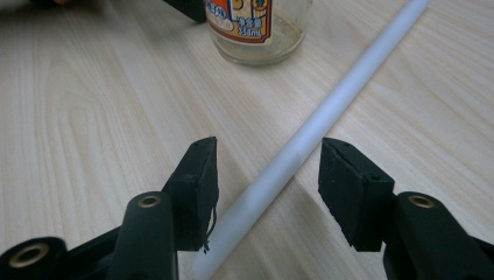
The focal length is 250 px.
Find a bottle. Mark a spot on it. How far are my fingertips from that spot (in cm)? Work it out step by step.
Where the fingertips would meet: pixel (266, 154), depth ≈ 11.2 cm
Bottle: pixel (258, 28), depth ≈ 13.2 cm
Forward = object depth - fingertip depth = 13.2 - 11.2 = 2.0 cm
Right of the fingertips ≈ -0.3 cm
Down from the fingertips ≈ -6.5 cm
Distance = sqrt(forward^2 + right^2 + down^2) = sqrt(2.0^2 + (-0.3)^2 + (-6.5)^2) = 6.8 cm
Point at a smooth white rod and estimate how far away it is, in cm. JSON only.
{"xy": [237, 221], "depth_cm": 11.1}
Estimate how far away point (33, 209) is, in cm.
11.7
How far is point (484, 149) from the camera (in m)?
0.125
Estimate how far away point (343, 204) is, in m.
0.079
